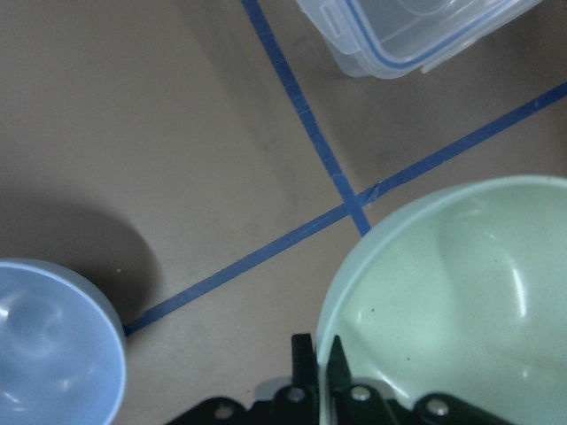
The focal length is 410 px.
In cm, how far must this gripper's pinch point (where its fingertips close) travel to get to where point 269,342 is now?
17.0

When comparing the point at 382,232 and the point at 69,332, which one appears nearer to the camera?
the point at 382,232

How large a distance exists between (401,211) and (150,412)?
10.57 inches

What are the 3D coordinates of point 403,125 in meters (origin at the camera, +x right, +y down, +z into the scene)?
(0.086, -0.064, 0.301)

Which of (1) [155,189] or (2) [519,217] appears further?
(1) [155,189]

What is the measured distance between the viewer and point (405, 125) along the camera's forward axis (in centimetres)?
30.2

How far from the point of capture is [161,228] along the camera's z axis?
29.4cm

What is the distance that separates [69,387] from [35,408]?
0.027 metres

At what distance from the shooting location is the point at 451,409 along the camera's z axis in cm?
10.3

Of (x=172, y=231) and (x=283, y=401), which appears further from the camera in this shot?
(x=172, y=231)

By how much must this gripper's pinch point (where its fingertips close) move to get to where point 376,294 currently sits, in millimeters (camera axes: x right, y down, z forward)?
(29, -20, 27)

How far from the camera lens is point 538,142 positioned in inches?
12.49

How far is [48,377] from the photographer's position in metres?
0.287

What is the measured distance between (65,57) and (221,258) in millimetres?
168

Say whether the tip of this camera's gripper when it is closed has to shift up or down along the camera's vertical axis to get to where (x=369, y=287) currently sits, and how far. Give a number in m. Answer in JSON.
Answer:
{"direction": "up", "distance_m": 0.024}

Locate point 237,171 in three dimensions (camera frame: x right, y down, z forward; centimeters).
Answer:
(-3.4, -2.9, 29.3)

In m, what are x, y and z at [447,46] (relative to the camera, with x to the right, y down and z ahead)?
(0.086, -0.088, 0.218)

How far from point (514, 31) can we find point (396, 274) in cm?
22.8

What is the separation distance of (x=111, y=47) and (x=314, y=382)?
0.245 metres

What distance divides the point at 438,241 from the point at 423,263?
0.48 inches

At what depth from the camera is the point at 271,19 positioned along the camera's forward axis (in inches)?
10.84

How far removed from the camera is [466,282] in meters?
0.186

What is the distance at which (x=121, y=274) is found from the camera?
297mm

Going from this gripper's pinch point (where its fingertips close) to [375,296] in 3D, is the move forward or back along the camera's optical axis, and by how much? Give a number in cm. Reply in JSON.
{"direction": "forward", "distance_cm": 2.8}

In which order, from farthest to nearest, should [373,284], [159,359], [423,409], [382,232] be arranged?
1. [159,359]
2. [373,284]
3. [382,232]
4. [423,409]

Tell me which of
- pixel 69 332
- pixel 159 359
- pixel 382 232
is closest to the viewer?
pixel 382 232

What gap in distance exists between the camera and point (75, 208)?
28.4cm
